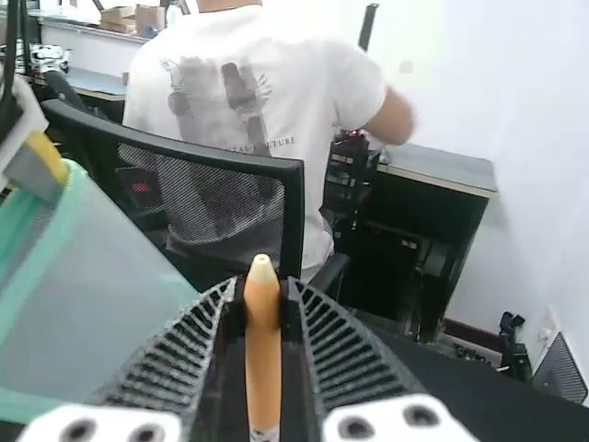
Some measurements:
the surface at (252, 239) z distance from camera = 0.73 metres
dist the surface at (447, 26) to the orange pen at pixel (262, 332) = 1.92 metres
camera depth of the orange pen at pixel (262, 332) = 0.13 metres
